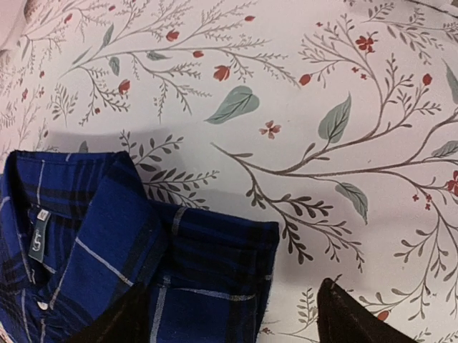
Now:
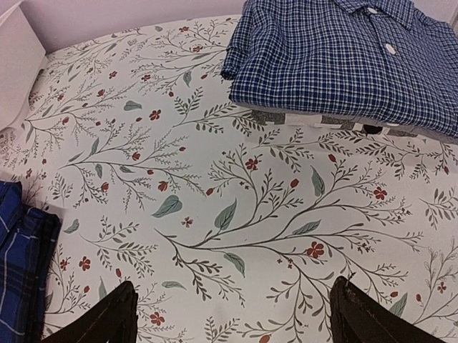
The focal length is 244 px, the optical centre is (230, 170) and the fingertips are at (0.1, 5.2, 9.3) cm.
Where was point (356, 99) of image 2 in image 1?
out of view
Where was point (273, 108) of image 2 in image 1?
out of view
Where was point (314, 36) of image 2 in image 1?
out of view
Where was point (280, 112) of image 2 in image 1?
out of view
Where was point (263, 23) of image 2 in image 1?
out of view
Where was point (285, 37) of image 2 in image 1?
out of view
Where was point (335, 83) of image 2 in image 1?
out of view
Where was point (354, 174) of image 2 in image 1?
out of view
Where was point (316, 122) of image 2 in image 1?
[445, 3]
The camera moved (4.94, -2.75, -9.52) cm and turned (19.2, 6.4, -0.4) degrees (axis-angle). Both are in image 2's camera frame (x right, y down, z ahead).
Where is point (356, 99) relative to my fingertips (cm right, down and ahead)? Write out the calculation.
Same point in image 1: out of view, so can't triangulate
Depth by eye ≈ 17.5 cm
Right of the camera ≈ 10.3 cm
Down from the camera ≈ -5.7 cm
Offset = (right, down, depth) − fingertips = (10.3, -5.7, 17.5) − (0.1, 5.2, 9.3) = (10.2, -10.9, 8.2) cm
Between the fingers? no
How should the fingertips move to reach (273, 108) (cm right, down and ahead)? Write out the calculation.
Same point in image 1: out of view, so can't triangulate
Depth by eye ≈ 21.0 cm
Right of the camera ≈ 3.9 cm
Down from the camera ≈ -5.5 cm
Offset = (right, down, depth) − fingertips = (3.9, -5.5, 21.0) − (0.1, 5.2, 9.3) = (3.8, -10.7, 11.7) cm
Between the fingers? no
